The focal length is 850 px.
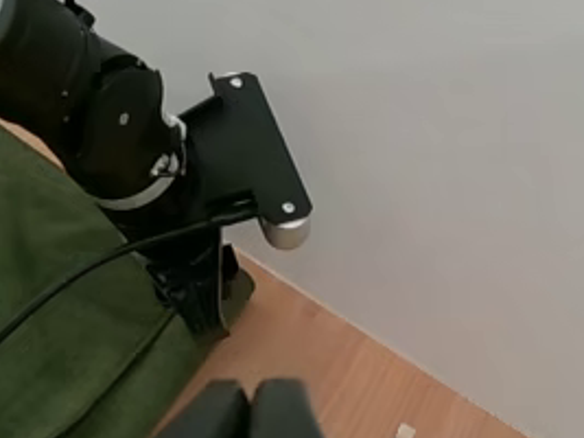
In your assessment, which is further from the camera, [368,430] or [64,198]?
[64,198]

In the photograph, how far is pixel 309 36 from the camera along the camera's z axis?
572mm

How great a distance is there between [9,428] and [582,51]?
0.407 meters

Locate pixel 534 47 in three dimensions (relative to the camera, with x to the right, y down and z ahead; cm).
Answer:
(14.7, -10.4, 49.9)

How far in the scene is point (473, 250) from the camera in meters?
0.591

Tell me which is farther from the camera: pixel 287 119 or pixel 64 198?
pixel 64 198

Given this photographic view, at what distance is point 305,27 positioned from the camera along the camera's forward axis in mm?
571

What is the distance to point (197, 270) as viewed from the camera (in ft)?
1.705

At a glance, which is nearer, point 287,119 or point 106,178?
point 106,178

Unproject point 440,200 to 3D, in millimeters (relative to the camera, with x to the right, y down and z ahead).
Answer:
(104, -13, 585)

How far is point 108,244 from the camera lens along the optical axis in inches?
25.88

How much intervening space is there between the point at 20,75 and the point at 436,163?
0.290 m

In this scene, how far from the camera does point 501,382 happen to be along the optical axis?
634mm

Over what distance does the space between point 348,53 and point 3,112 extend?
9.68 inches

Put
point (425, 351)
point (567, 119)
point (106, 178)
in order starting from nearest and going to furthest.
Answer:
point (106, 178) → point (567, 119) → point (425, 351)

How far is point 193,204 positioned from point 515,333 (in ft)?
0.863

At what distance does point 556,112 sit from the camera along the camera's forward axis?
20.20 inches

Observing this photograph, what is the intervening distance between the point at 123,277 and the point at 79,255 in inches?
1.46

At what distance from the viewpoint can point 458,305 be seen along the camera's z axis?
62.0 centimetres

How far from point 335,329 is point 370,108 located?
0.187 m

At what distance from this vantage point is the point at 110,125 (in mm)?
418

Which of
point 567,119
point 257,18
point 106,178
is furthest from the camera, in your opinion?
point 257,18

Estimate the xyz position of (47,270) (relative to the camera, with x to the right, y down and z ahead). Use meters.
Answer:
(-0.174, 0.036, 0.620)
